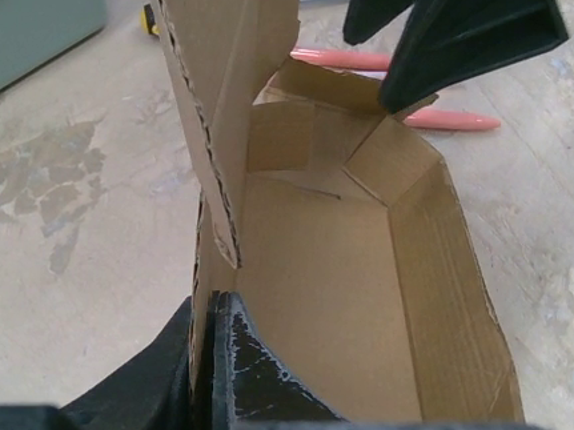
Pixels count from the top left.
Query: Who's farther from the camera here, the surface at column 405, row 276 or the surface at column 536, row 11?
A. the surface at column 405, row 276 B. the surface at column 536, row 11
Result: A. the surface at column 405, row 276
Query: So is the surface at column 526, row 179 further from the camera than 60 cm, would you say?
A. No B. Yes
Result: A. No
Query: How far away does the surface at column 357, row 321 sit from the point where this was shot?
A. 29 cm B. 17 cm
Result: A. 29 cm
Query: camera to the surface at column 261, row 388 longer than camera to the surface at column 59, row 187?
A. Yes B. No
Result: B. No
